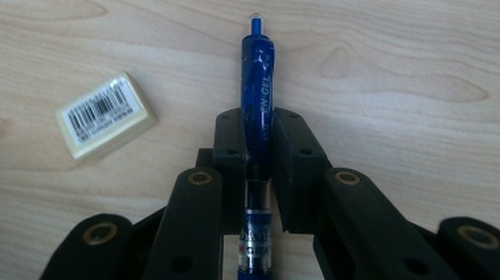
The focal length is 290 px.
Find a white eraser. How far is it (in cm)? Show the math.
Pixel: (103, 118)
Opposite edges: (65, 139), (143, 97)
Apparent size = √((143 − 65)² + (139 − 97)²) = 89 px
Physical size ≈ 3.3 cm
Depth = focal length × physical size / apparent size = 290 × 3.3 / 89 = 10.8 cm
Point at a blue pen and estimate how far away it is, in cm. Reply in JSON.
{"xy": [254, 242], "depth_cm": 8.4}
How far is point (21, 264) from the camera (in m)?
0.11
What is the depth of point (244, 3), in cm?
12.8
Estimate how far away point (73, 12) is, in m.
0.13
